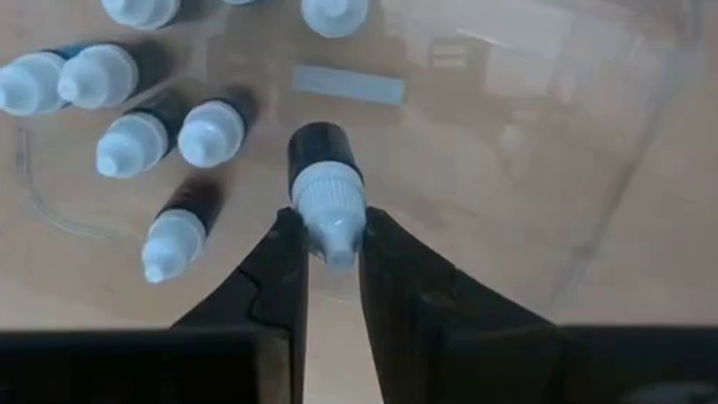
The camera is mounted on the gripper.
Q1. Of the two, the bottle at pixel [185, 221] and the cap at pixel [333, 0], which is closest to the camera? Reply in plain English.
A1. Closer: the cap

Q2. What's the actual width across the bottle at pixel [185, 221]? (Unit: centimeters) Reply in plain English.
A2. I'd say 1.8 centimeters.

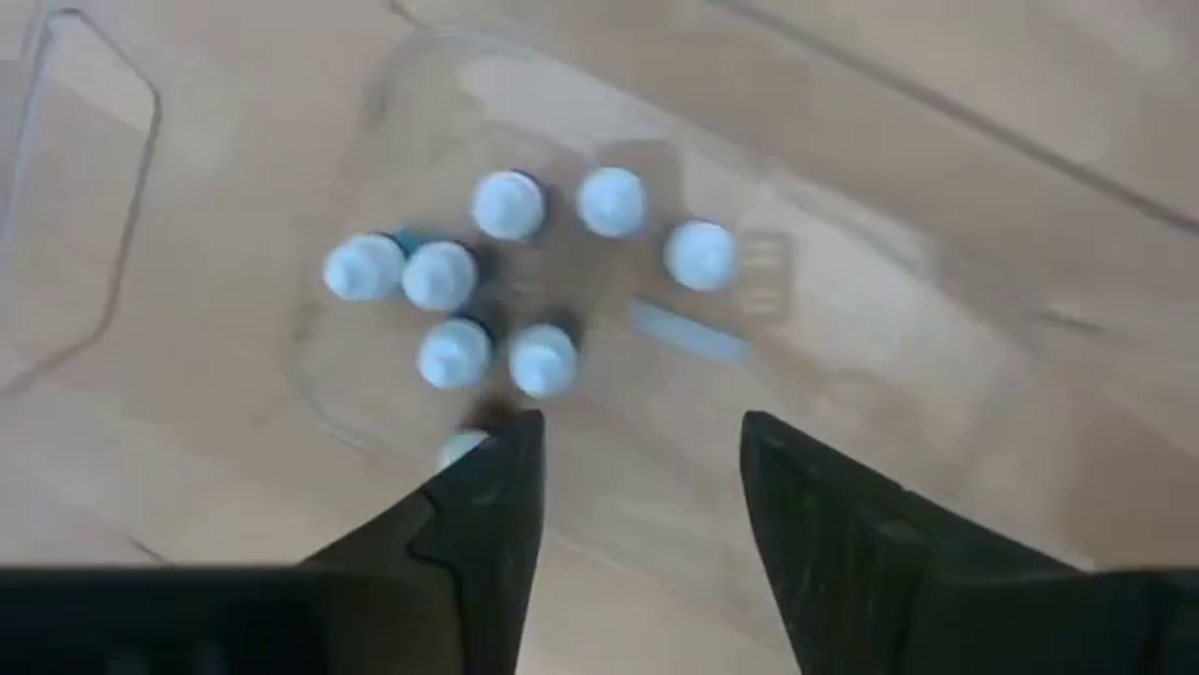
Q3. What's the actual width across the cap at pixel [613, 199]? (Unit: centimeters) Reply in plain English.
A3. I'd say 1.9 centimeters.

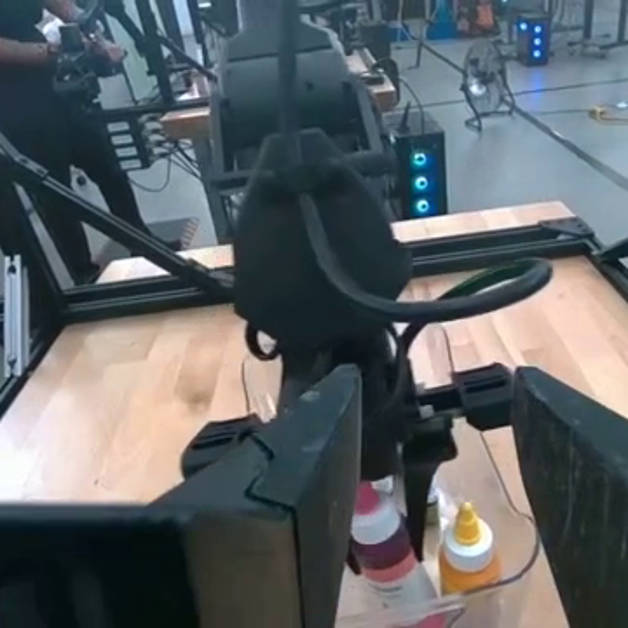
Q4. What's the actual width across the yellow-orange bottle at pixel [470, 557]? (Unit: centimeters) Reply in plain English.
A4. I'd say 2.9 centimeters.

